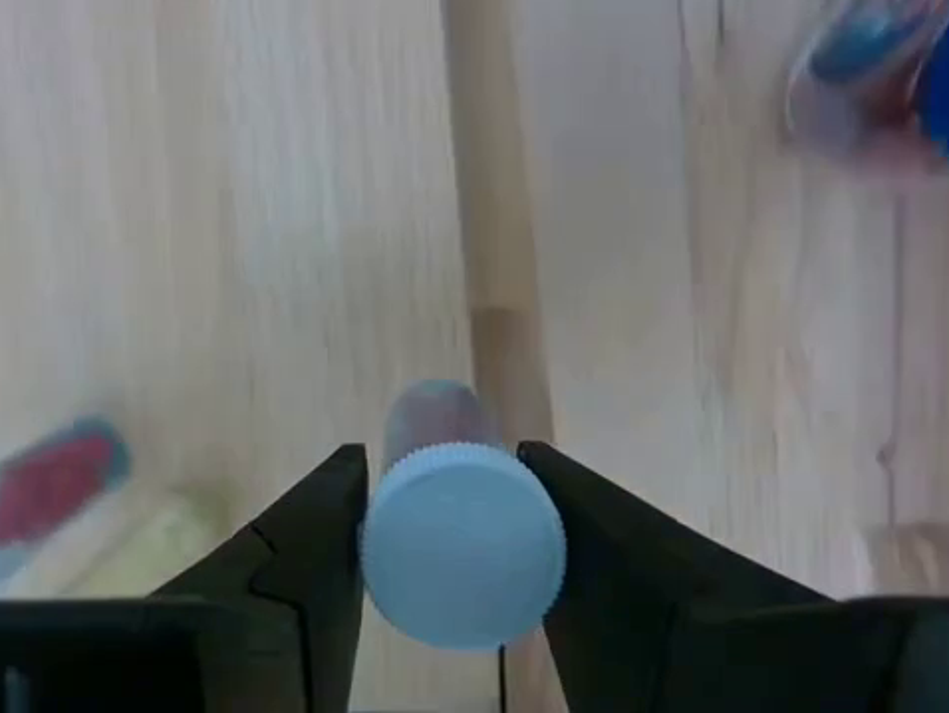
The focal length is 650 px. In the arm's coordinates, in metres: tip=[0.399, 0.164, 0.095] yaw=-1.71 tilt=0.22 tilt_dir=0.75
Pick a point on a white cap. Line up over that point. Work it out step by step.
White cap: at (461, 531)
Spot straight below the gripper: (441, 474)
Error right in the picture ≈ 0.005 m
Error up in the picture ≈ 0.005 m, ignoring height (the point only appears below the landing spot because of the viewpoint)
Picture right, in the arm's axes = (cos(yaw), sin(yaw)) = (cos(-1.71), sin(-1.71)) = (-0.139, -0.990)
Picture up, in the arm's axes = (-sin(yaw), cos(yaw)) = (0.990, -0.139)
Move = error right * picture right + error up * picture up = 0.005 * (-0.139, -0.990) + 0.005 * (0.990, -0.139) = (0.004, -0.006) m
Goal = tip + move = (0.399, 0.164) + (0.004, -0.006) = (0.403, 0.158) m
Distance to move = sqrt(0.004^2 + (-0.006)^2) = 0.007 m
Already lined up (within 0.02 m)? 0.007 < 0.02, so yes
